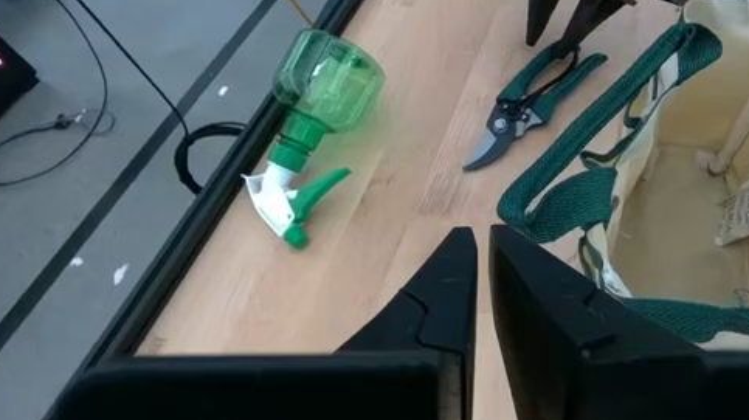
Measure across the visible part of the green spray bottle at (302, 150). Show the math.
Physical size: about 16.4 cm
Edge pixels: (274, 230), (343, 40)
Apparent size = sqrt((343 - 274)^2 + (230 - 40)^2) = 202 px
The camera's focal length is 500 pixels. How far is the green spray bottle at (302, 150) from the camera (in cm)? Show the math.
Depth = focal length * physical size / apparent size = 500 * 16.4 / 202 = 40.6 cm
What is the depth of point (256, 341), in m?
0.36
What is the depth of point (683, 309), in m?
0.18
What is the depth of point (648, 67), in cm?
25.2
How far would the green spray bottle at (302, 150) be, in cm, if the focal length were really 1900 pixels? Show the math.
Depth = focal length * physical size / apparent size = 1900 * 16.4 / 202 = 154.3 cm
